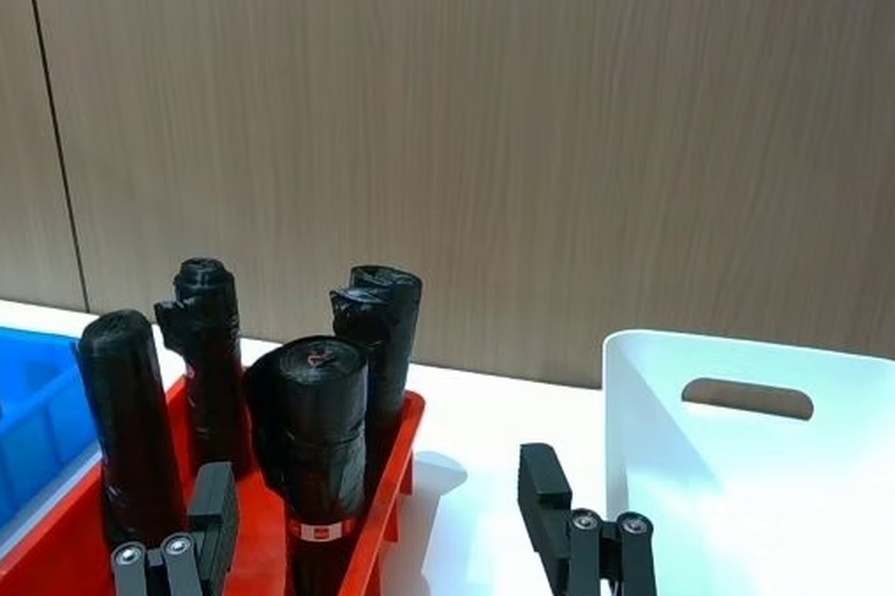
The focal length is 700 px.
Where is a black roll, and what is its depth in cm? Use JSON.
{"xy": [143, 503], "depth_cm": 38.7}
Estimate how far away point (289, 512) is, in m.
0.35
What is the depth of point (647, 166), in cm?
53.3
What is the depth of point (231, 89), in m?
0.62
